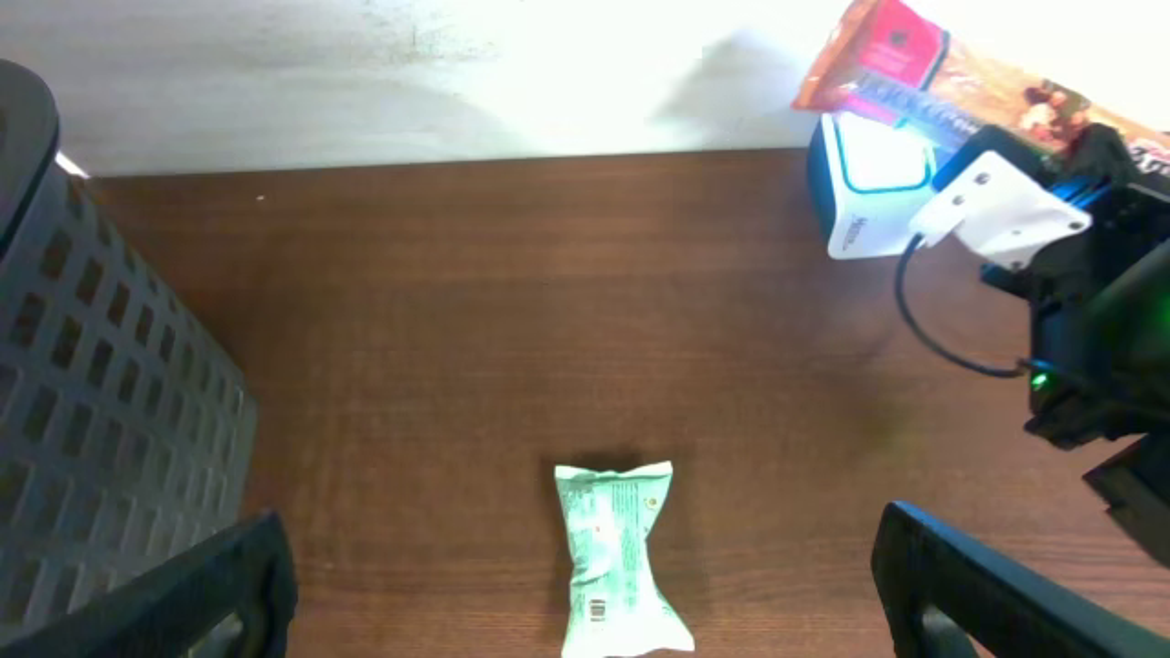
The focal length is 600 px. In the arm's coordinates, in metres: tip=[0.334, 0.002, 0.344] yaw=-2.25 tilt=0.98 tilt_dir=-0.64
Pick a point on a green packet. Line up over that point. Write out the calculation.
Green packet: pixel (624, 620)
Where the gripper would land: (614, 642)
Offset right in the picture ≈ 0.006 m
Offset up in the picture ≈ 0.011 m
Picture right, in the arm's axes = (cos(yaw), sin(yaw)) = (cos(-2.25), sin(-2.25)) = (-0.628, -0.778)
Picture up, in the arm's axes = (-sin(yaw), cos(yaw)) = (0.778, -0.628)
Move = offset right × picture right + offset up × picture up = 0.006 × (-0.628, -0.778) + 0.011 × (0.778, -0.628) = (0.005, -0.012) m
Goal = tip + move = (0.334, 0.002) + (0.005, -0.012) = (0.339, -0.010) m
Length of the move = √(0.005² + (-0.012)²) = 0.013 m
Lined up to begin with (within 0.02 m)? 0.013 < 0.02, so yes
